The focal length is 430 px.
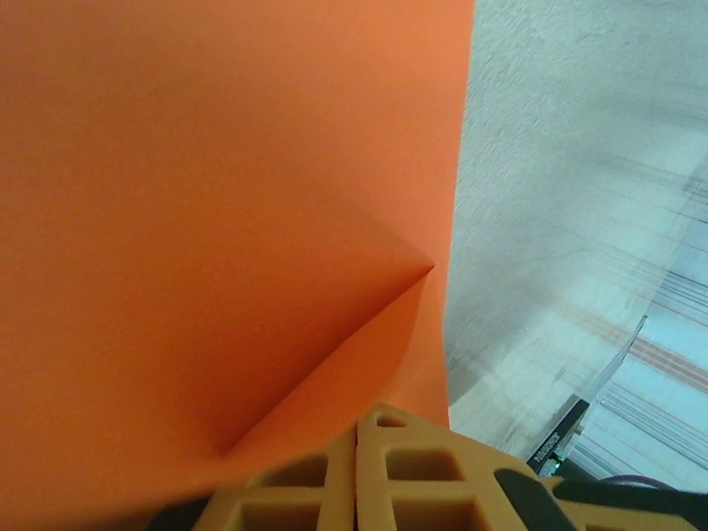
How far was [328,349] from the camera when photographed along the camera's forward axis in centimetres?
7.7

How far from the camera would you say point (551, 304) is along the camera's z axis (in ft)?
0.58

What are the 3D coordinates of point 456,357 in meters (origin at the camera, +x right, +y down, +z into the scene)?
(0.031, 0.028, 0.126)

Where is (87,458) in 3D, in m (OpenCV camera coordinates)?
(-0.032, 0.024, 0.052)

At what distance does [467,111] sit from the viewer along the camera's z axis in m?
0.07

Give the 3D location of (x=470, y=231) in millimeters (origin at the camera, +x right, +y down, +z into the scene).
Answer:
(27, -7, 96)

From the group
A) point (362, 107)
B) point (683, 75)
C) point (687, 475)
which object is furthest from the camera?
point (687, 475)

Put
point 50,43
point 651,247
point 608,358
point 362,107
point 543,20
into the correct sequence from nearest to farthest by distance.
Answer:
1. point 50,43
2. point 362,107
3. point 543,20
4. point 651,247
5. point 608,358

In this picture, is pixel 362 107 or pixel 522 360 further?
pixel 522 360

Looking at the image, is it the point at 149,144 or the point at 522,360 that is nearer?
the point at 149,144

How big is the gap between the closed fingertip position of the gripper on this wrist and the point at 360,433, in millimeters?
18

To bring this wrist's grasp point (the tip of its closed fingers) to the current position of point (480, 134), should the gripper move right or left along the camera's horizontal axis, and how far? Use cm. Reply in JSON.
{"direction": "right", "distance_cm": 2.4}

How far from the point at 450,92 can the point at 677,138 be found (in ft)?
0.65

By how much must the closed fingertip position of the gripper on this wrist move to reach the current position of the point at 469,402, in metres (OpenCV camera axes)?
(0.043, 0.017, 0.065)

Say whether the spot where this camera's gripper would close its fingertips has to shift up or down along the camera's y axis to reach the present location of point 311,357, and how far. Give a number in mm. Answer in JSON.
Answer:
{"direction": "up", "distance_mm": 18}

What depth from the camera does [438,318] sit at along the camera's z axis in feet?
0.33

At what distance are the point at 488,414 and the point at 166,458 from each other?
0.517 ft

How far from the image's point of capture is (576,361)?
1.003 ft

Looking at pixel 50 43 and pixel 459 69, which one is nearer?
pixel 50 43

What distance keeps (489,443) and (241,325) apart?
0.20 meters

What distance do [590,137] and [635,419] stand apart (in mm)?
684

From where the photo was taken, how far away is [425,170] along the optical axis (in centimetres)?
7.3

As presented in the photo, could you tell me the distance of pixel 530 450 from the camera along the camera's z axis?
0.36 metres

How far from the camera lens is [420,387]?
0.360ft

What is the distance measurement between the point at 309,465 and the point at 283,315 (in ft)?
0.09

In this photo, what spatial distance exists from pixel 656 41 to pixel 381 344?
0.398 ft

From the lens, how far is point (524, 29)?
75 mm
